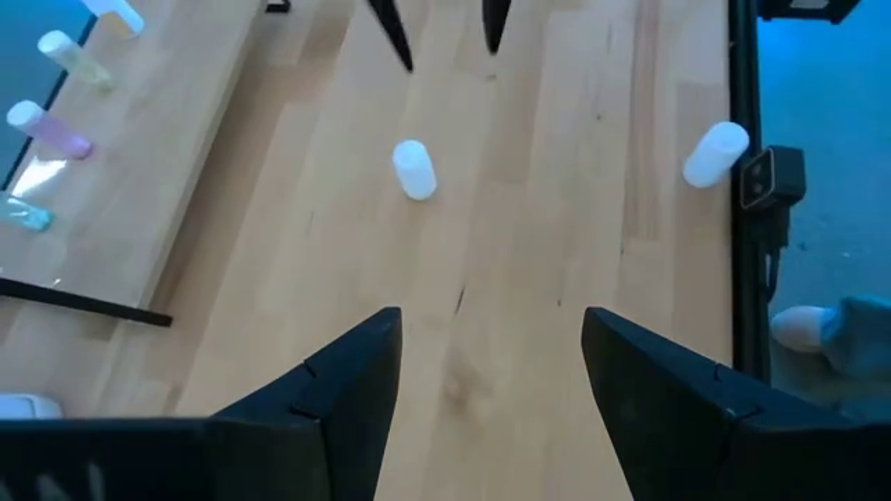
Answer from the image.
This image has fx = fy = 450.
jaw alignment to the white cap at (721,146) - Right 216 millimetres; up 13 millimetres
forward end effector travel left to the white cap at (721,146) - 286 millimetres
